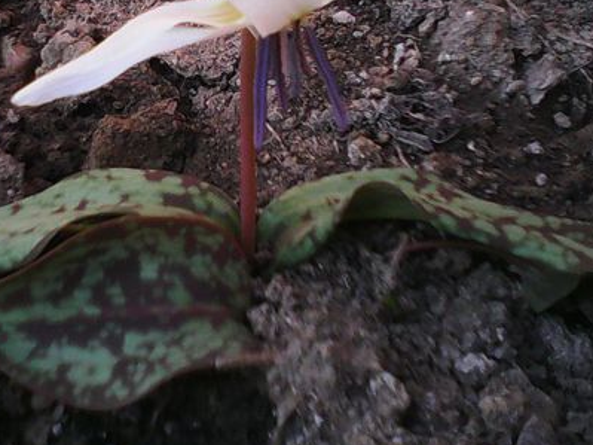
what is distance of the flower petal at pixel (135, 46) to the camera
about 178 millimetres
